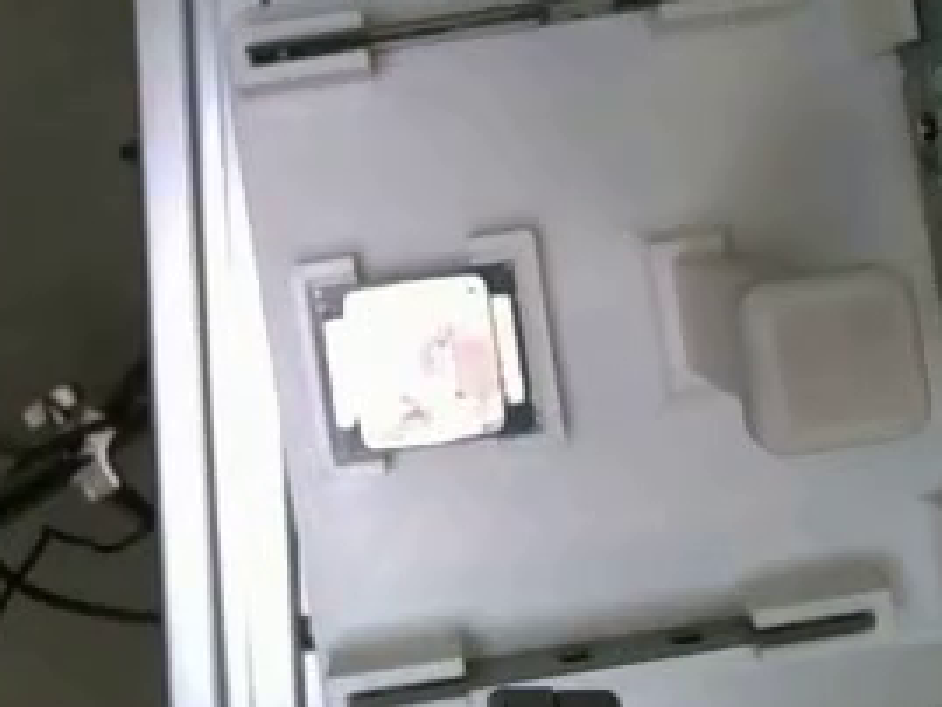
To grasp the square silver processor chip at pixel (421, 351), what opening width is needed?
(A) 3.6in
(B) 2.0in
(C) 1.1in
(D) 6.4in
B
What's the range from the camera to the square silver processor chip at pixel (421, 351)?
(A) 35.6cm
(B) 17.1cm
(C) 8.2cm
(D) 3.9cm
A
